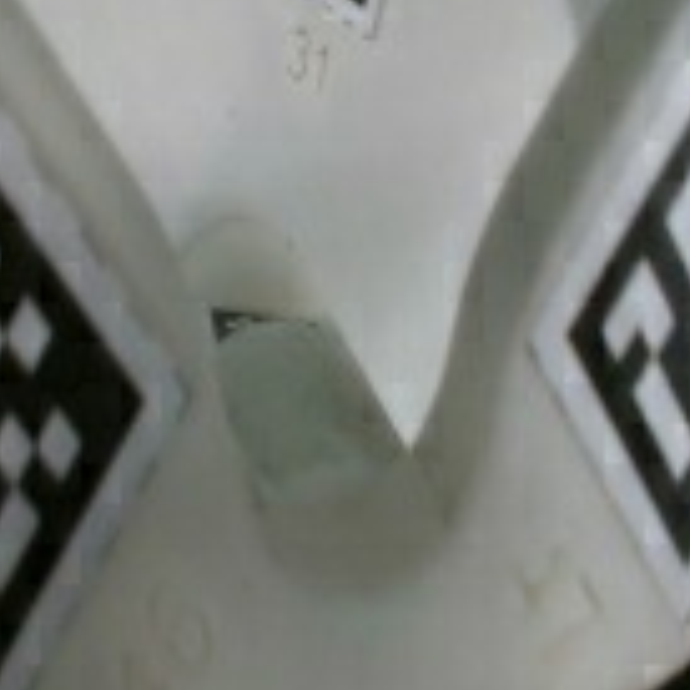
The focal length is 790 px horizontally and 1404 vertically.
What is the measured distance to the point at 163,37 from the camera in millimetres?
160

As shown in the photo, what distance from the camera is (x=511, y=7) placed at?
6.93 inches

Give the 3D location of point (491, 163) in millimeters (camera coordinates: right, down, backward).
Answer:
(32, -22, -180)

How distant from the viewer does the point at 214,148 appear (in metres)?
0.166

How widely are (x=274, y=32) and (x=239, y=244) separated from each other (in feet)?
0.084

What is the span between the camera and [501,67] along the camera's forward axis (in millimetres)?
177

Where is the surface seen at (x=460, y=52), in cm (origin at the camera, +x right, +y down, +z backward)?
(2.5, -3.5, -17.5)

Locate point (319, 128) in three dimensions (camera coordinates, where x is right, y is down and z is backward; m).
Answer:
(-0.005, -0.026, -0.171)

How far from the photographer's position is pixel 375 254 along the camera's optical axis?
0.581ft

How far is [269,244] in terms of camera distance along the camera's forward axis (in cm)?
17.1

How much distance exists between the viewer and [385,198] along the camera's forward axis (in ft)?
0.577

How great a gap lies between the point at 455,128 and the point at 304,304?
1.55 inches

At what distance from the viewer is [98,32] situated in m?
0.157

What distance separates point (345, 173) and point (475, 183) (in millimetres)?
30

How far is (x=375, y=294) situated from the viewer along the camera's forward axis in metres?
0.178
